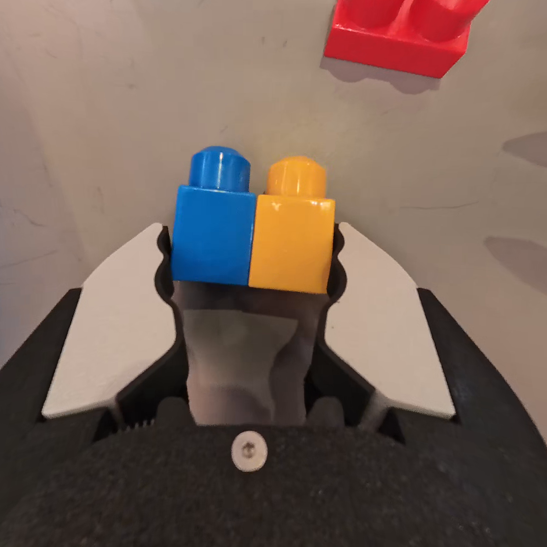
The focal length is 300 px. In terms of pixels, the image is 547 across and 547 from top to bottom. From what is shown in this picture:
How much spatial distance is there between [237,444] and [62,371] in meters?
0.043

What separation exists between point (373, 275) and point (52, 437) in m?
0.088

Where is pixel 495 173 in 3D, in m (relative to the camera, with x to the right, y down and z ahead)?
(0.112, -0.052, 0.154)

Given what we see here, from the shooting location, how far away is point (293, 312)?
0.489ft

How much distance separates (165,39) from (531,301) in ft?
0.755

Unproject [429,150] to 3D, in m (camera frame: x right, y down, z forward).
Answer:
(0.080, -0.064, 0.152)

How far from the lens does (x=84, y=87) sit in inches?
5.60

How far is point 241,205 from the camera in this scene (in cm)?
11.3

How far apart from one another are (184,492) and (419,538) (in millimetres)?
33

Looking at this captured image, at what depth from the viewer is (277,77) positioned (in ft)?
0.486

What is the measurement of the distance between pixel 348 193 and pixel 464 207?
0.192ft

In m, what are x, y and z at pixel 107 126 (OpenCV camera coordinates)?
(-0.088, -0.078, 0.143)

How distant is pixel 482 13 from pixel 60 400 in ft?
0.806

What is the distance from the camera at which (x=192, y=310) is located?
14.6 centimetres

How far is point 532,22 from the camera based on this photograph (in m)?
0.155

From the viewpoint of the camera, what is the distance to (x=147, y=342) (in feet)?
0.236

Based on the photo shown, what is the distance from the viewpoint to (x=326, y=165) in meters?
0.150

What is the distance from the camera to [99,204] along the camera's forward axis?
0.470ft
